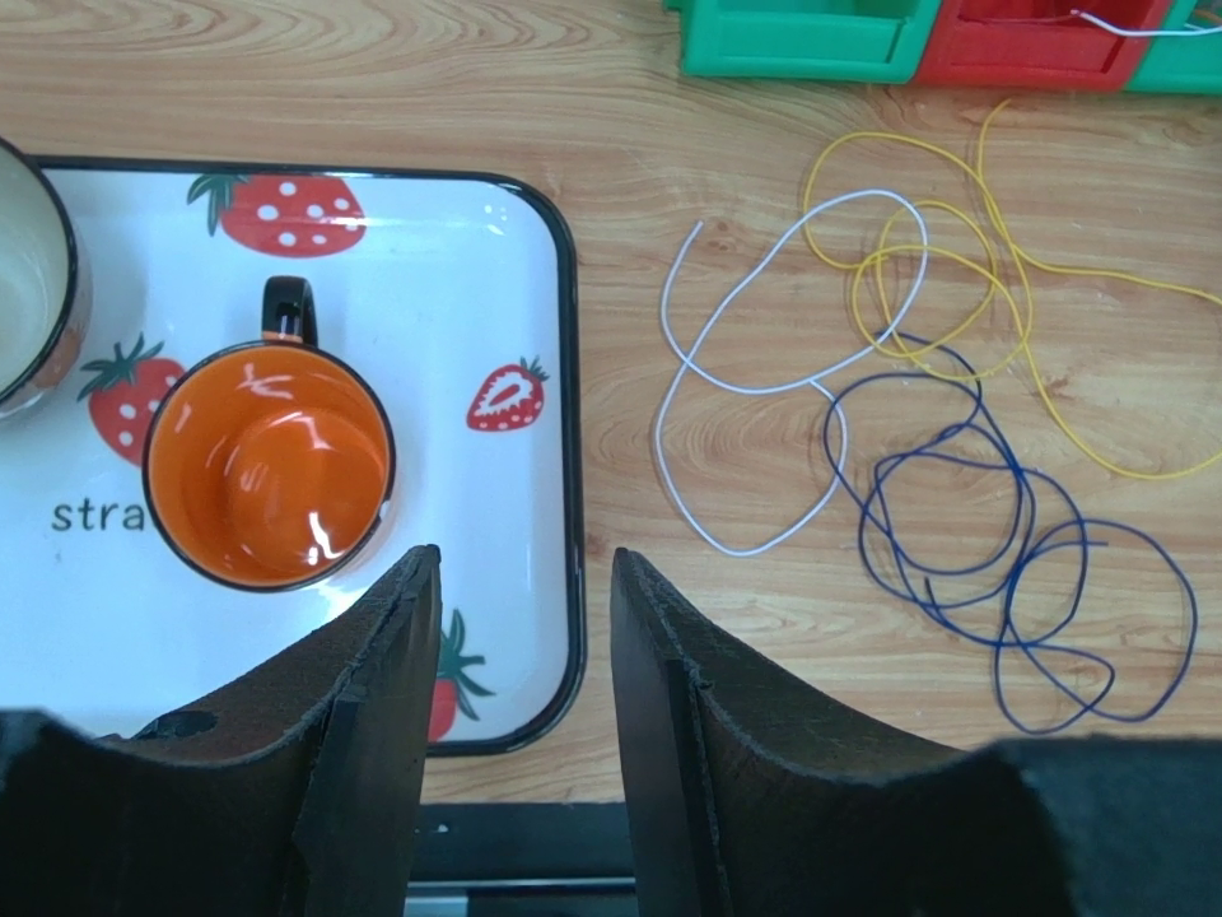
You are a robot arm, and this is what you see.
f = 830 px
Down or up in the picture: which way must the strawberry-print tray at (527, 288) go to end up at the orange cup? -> down
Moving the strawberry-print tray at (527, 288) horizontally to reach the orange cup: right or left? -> left
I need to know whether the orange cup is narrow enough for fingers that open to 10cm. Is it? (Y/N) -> Y
